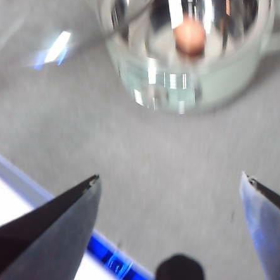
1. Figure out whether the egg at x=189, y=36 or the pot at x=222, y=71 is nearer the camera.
the pot
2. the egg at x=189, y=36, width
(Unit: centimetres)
5.2 cm
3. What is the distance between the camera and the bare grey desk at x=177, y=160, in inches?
17.2 in
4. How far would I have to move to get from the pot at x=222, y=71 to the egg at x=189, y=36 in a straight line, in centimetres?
14.0 cm
